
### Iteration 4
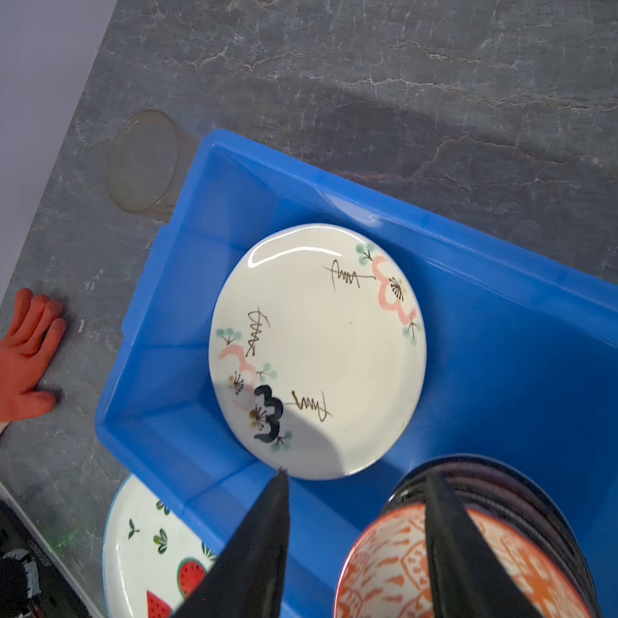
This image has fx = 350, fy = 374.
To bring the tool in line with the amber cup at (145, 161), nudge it left.
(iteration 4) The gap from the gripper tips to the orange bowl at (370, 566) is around 0.10 m.
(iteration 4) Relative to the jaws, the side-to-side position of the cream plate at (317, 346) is 0.03 m to the left.

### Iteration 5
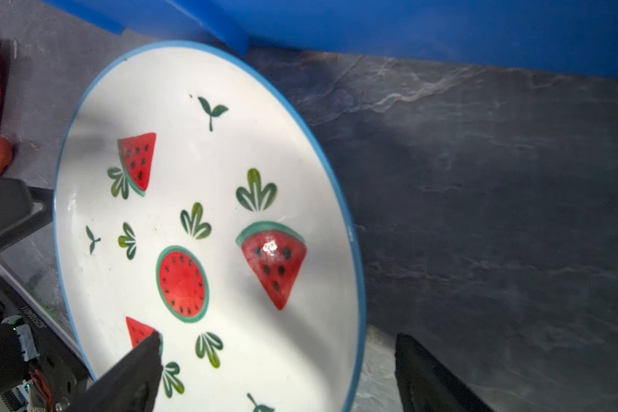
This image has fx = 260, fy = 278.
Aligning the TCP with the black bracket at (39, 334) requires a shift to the left.
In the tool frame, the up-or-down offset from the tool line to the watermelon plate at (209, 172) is 0.04 m up.
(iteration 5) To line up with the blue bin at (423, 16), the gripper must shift right.

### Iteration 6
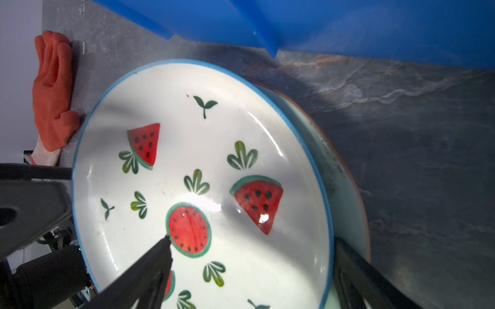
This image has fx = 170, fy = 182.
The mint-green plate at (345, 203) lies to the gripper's right.
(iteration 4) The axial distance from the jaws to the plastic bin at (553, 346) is 0.15 m.
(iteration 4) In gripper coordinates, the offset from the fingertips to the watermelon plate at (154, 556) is 0.19 m to the left, 0.28 m down and 0.14 m forward.
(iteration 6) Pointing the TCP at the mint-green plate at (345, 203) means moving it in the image up.
